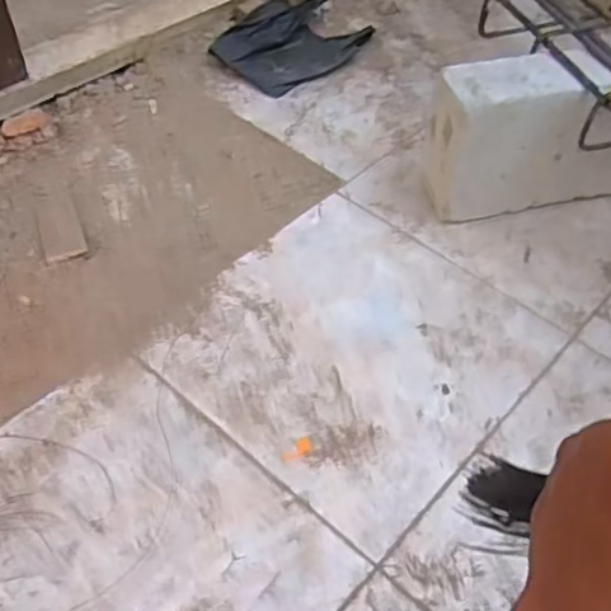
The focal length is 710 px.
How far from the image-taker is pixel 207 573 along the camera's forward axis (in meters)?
0.689

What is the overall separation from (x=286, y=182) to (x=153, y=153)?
0.221 metres

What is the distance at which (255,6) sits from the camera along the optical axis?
4.444ft

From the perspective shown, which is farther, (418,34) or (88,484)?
(418,34)

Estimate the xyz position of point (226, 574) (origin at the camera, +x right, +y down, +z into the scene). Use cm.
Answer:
(-7.6, 26.1, 68.9)

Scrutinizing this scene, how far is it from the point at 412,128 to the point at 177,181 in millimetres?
404

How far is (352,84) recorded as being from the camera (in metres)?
1.277

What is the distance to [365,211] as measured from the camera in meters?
1.041

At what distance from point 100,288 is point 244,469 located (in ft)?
1.058

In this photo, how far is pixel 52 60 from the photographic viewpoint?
3.872ft

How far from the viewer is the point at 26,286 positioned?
91.8cm

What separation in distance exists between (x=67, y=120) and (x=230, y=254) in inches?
16.62

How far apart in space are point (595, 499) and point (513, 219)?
84.8 centimetres

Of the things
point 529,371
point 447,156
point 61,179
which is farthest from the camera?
point 61,179

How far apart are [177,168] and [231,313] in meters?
0.315

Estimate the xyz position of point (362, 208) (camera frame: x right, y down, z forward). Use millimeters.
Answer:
(84, -142, 1042)

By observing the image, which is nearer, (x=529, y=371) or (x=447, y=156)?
(x=529, y=371)

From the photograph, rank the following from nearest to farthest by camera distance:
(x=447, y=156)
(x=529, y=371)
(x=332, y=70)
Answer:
1. (x=529, y=371)
2. (x=447, y=156)
3. (x=332, y=70)

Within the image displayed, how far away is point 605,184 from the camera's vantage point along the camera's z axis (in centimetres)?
105.7

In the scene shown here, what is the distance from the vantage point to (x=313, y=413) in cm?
81.2

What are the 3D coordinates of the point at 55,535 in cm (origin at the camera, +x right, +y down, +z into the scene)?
(-24.8, 22.7, 70.5)

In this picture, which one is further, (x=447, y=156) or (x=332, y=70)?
(x=332, y=70)

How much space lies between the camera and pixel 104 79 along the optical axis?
1235 millimetres
